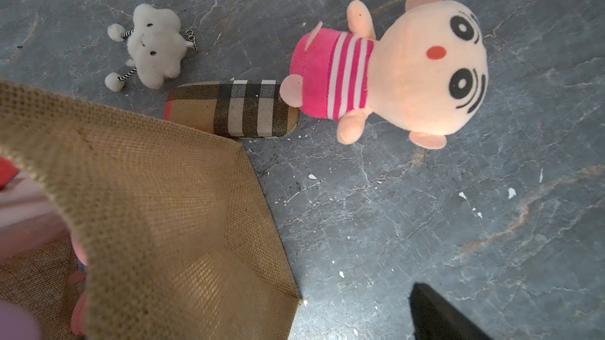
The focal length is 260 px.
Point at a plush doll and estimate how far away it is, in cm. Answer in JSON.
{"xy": [414, 76], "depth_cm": 21.1}
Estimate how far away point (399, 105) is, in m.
0.23
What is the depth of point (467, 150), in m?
0.28
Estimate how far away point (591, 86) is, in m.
0.27
